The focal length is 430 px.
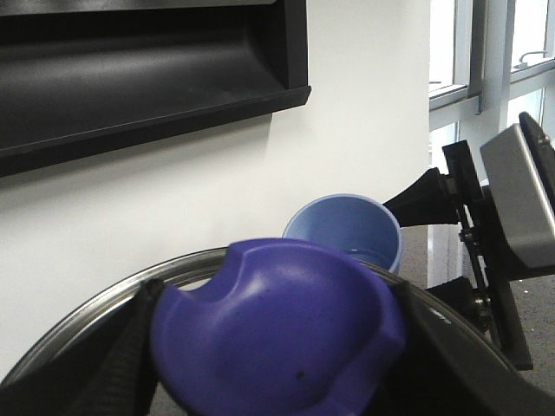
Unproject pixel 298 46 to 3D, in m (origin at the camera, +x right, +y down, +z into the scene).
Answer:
(0.023, -0.165, 0.490)

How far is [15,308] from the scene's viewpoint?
1.382ft

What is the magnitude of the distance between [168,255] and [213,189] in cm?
9.8

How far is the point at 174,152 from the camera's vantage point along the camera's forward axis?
19.68 inches

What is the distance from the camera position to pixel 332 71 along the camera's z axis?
637 millimetres

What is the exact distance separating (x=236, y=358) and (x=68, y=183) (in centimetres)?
39.8

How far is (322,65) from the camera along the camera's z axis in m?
0.620

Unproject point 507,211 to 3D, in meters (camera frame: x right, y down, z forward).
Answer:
(0.117, 0.010, 0.219)

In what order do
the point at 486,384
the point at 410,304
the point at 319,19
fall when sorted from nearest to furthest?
the point at 486,384 < the point at 410,304 < the point at 319,19

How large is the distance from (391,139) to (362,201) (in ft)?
1.625

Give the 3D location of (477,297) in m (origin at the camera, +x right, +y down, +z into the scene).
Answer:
(0.128, 0.069, 0.276)

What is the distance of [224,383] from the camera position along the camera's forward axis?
8.5cm

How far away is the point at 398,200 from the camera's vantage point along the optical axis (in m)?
0.339

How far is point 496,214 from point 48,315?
426mm

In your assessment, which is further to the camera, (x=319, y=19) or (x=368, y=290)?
(x=319, y=19)

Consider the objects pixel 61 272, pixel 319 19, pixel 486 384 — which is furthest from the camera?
pixel 319 19

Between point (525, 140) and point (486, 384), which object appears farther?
point (525, 140)

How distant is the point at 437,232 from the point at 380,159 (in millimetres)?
189

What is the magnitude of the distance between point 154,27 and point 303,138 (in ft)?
0.887

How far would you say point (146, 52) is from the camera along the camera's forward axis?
42.4 centimetres

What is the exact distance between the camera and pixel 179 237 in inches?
20.75

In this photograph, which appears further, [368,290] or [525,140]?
[525,140]

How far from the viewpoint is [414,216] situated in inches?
12.79
